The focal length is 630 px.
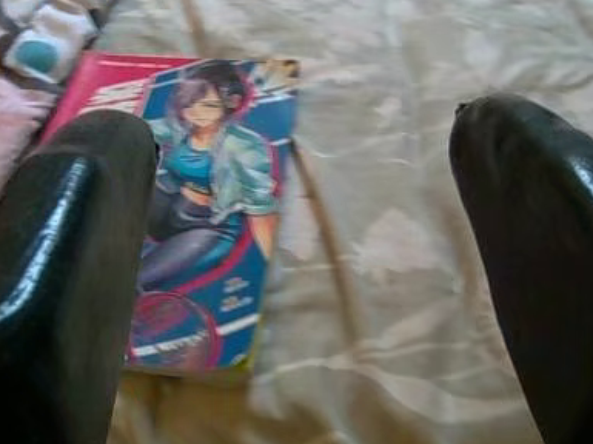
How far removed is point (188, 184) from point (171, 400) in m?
0.118

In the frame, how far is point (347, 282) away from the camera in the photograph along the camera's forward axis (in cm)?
31.9

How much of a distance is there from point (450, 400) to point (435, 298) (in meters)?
0.050

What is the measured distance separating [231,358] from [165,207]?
97 mm

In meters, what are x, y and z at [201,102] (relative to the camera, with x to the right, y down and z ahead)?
(-0.060, -0.075, 0.383)

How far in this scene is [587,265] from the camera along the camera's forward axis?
64 millimetres

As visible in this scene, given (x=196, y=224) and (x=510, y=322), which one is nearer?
(x=510, y=322)

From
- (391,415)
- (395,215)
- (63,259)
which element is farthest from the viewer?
(395,215)

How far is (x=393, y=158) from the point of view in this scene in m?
0.367

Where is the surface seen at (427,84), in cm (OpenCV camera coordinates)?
(8.6, -9.1, 40.4)

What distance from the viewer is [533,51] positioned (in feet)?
1.381

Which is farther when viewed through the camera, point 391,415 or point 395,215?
point 395,215

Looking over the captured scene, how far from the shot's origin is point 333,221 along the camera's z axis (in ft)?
1.115

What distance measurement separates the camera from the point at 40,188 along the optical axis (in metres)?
0.066

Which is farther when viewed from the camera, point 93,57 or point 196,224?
point 93,57

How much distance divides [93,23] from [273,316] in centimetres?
25.3

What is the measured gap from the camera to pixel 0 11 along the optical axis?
405mm

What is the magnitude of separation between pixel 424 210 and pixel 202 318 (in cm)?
13.6

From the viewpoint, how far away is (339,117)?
0.386m

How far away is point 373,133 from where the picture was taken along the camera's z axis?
37.8 centimetres

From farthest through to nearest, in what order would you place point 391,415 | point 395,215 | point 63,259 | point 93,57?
point 93,57 → point 395,215 → point 391,415 → point 63,259

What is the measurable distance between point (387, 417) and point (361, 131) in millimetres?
171

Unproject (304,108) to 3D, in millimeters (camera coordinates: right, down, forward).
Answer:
(4, -72, 390)
